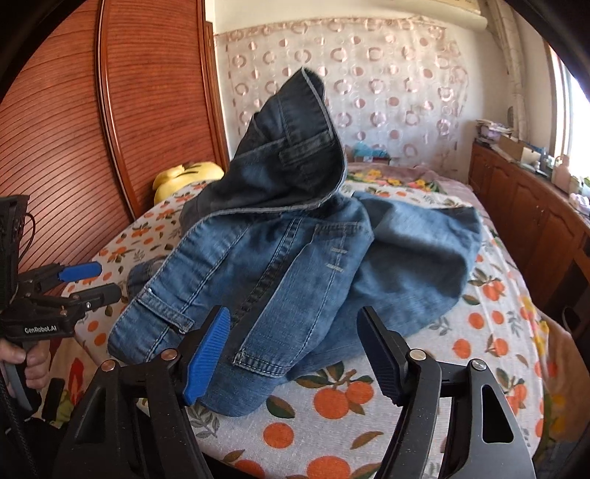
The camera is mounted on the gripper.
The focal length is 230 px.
Question: Now determine: the spot at column 434, row 121 or the spot at column 234, row 388, which is farther from the camera?
Answer: spot at column 434, row 121

Question: From the camera's point of view, which is nearer: the spot at column 117, row 123 or the spot at column 208, row 133?
Answer: spot at column 117, row 123

Question: I'm wondering how far the spot at column 234, row 388 is from the spot at column 117, row 183. (in cm) Number only.
Answer: 85.9

